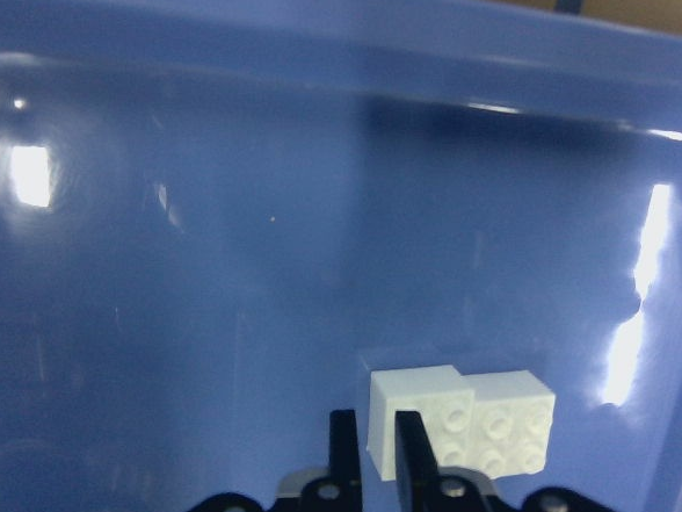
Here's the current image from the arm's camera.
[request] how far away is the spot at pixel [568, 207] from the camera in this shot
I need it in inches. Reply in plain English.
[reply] The depth of the spot at pixel [568, 207] is 7.5 in.
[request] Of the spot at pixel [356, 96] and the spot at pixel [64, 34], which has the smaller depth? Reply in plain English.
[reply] Comparing how far the spot at pixel [356, 96] and the spot at pixel [64, 34] are from the camera, the nearer is the spot at pixel [64, 34].
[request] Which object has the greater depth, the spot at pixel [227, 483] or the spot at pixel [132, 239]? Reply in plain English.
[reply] From the camera's viewpoint, the farther of the spot at pixel [227, 483] and the spot at pixel [132, 239] is the spot at pixel [227, 483].
